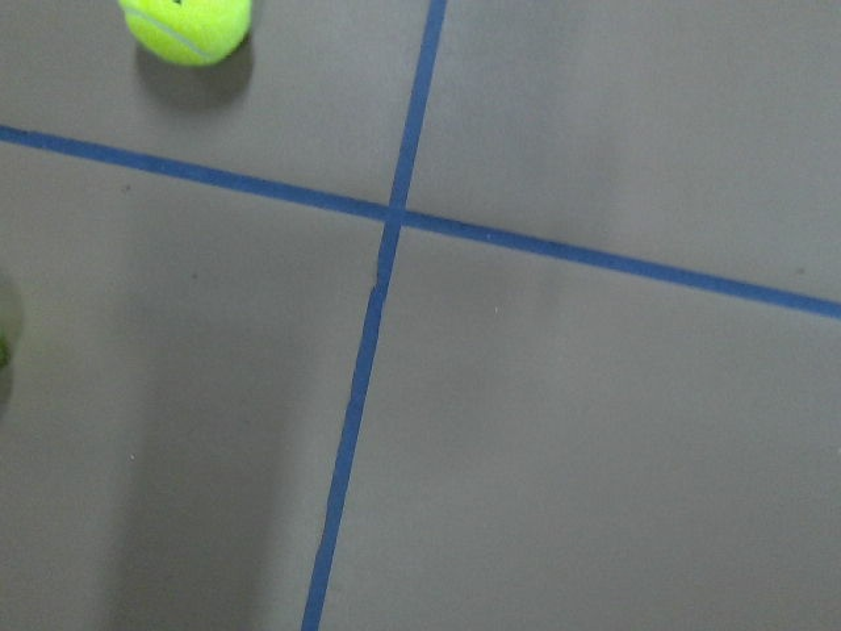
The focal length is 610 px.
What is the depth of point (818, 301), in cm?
38.4
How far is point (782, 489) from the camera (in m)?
0.380
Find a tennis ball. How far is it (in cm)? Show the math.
Location: (185, 32)
Edge pixels: (132, 32), (247, 32)
Span in the image = 247 − 132 = 115 px
Real span ≈ 6.0 cm
Distance from the camera = focal length × real span ÷ span in the image = 610 × 6.0 ÷ 115 = 31.8 cm
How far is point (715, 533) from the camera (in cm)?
37.8
